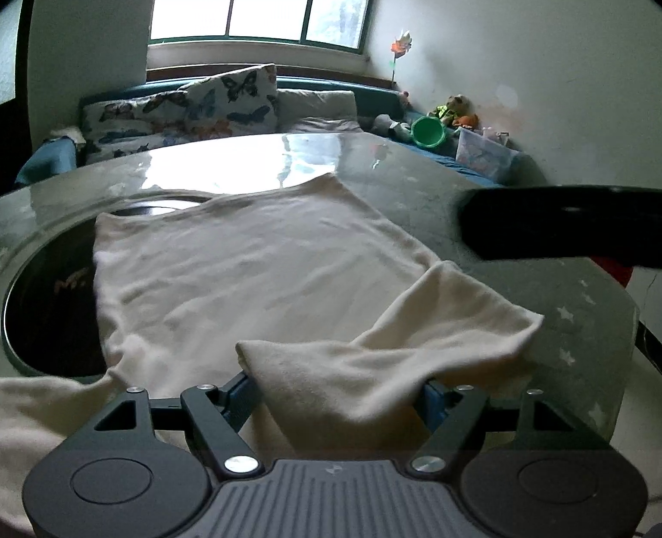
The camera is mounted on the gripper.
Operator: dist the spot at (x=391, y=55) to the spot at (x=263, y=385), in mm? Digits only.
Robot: 3140
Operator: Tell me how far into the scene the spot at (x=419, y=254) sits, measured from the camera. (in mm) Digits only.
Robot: 290
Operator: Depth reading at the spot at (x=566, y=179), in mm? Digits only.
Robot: 1557
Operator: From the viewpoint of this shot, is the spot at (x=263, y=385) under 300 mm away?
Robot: yes
